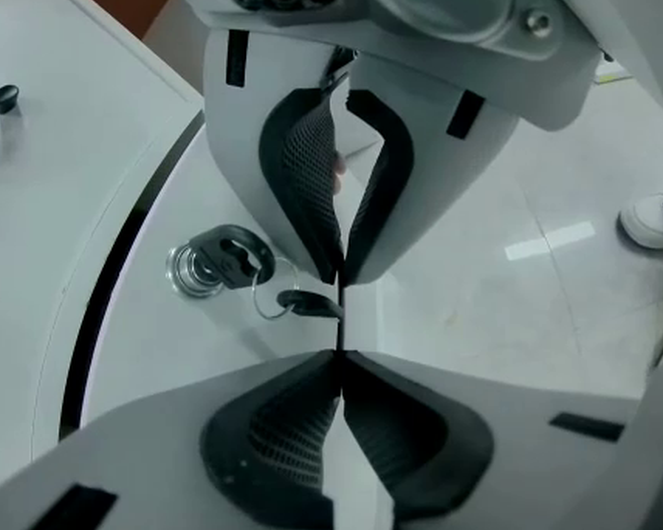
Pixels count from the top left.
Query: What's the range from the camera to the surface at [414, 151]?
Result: 3.1 inches.
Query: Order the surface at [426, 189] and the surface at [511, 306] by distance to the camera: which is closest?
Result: The surface at [426, 189] is closest.
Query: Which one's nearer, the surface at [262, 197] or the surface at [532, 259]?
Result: Should be the surface at [262, 197].
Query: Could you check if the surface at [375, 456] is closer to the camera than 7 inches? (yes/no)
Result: Yes.
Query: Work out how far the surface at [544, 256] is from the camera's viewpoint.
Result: It's 14.1 inches away.
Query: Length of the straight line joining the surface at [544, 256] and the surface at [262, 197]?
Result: The distance is about 20.0 inches.
